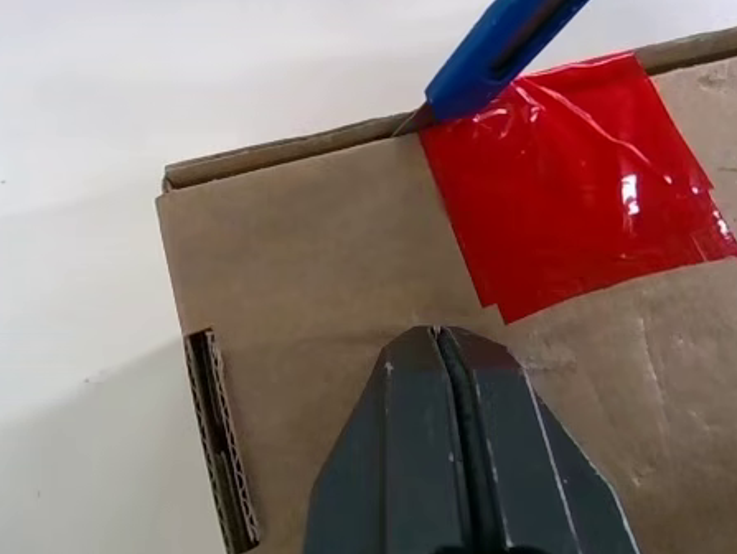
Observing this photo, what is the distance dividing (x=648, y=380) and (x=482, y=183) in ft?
0.140

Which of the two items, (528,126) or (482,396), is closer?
(482,396)

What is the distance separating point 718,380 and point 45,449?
138 mm

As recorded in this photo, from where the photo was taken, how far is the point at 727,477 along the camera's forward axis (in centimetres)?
9.2

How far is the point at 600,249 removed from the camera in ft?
0.358

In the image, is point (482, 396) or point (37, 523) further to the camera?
point (37, 523)

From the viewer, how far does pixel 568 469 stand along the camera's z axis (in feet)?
0.209

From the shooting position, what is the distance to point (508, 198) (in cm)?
11.3

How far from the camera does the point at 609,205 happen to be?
112 millimetres

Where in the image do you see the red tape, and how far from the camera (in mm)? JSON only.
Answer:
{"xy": [574, 180], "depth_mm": 114}

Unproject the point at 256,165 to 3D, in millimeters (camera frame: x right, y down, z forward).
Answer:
(-20, -20, 118)

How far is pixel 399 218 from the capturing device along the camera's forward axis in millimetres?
111

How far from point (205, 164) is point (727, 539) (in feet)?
0.339

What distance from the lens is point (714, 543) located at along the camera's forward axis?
3.48 inches

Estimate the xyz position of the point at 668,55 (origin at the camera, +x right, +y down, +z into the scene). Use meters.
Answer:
(0.060, -0.044, 0.128)

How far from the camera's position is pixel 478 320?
0.104 meters

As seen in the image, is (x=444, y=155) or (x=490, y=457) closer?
(x=490, y=457)

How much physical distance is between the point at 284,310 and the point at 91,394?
0.072m
